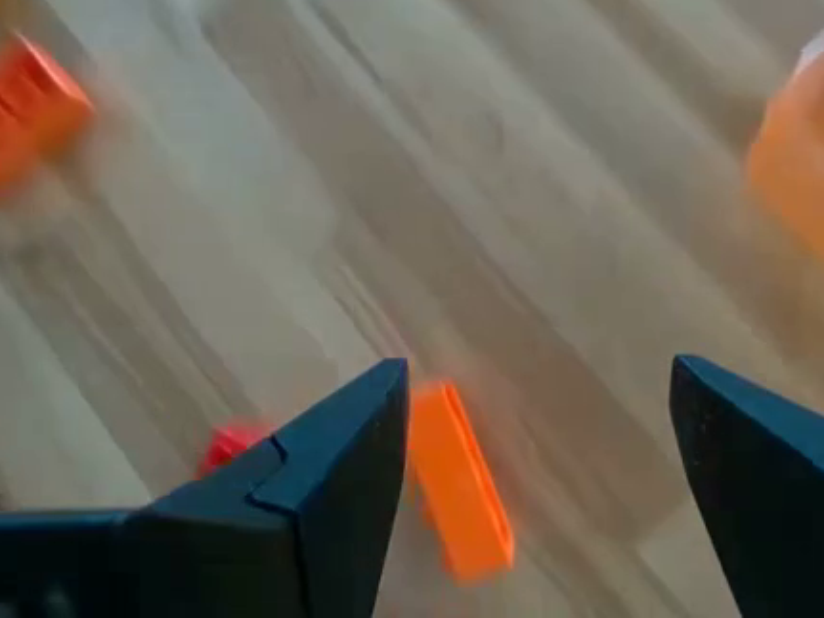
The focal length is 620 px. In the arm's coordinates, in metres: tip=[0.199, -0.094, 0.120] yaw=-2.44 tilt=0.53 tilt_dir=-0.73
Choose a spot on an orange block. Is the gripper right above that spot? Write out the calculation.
Orange block: pixel (444, 448)
Going straight down, the gripper lands at: (541, 376)
Offset right in the picture ~ -0.034 m
Offset up in the picture ~ -0.025 m
Picture right, in the arm's axes = (cos(yaw), sin(yaw)) = (cos(-2.44), sin(-2.44)) = (-0.764, -0.645)
Picture up, in the arm's axes = (-sin(yaw), cos(yaw)) = (0.645, -0.764)
Move = offset right * picture right + offset up * picture up = -0.034 * (-0.764, -0.645) + (-0.025) * (0.645, -0.764) = (0.010, 0.041) m
Target = tip + move = (0.199, -0.094) + (0.010, 0.041) = (0.209, -0.053) m
Distance to move = sqrt(0.010**2 + 0.041**2) = 0.042 m
Lined up (within 0.02 m)? 0.042 >= 0.02, so no
